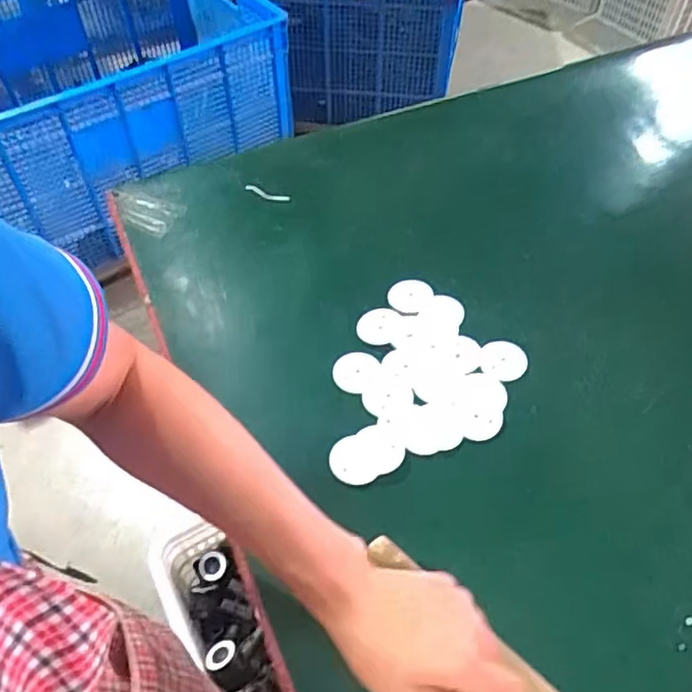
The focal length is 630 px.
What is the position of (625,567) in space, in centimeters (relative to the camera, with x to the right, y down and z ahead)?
(23.0, 18.3, 51.4)

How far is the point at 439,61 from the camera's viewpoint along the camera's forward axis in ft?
7.634

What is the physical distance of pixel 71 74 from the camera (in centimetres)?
181.6

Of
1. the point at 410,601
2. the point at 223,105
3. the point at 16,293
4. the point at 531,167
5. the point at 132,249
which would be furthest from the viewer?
the point at 223,105

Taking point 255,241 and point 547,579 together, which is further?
point 255,241

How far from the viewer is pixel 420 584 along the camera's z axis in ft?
1.300

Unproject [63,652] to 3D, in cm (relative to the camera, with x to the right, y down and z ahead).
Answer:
(-12.1, 13.2, 26.6)

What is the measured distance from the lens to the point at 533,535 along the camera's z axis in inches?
21.05

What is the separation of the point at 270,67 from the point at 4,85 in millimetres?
783

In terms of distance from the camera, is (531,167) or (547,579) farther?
(531,167)

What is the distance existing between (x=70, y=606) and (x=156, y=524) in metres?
0.796

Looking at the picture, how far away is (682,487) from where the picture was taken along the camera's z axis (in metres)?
0.551

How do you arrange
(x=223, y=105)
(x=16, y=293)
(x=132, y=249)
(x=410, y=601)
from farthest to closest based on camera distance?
(x=223, y=105)
(x=132, y=249)
(x=410, y=601)
(x=16, y=293)

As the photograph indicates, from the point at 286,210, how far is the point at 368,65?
1634 mm

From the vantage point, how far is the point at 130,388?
40.4cm

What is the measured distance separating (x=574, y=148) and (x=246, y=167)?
0.446 meters

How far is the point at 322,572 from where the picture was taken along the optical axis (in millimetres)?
376

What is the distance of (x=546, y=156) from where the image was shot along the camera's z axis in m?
0.845

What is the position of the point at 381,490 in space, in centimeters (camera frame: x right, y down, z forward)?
(3.1, 12.7, 54.7)

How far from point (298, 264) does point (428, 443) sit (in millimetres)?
287

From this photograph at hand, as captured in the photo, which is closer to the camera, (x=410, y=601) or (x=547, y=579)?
(x=410, y=601)

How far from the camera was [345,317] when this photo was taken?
2.205 ft

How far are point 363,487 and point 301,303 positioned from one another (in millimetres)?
229
